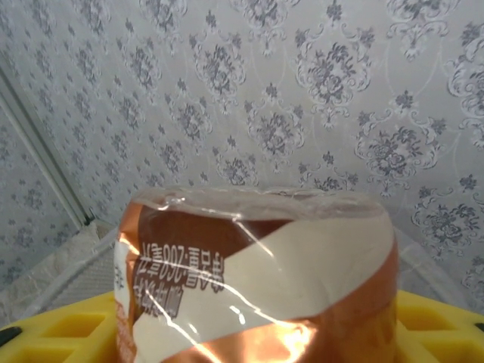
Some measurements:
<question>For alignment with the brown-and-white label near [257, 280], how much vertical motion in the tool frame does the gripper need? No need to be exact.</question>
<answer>Up 35 millimeters</answer>
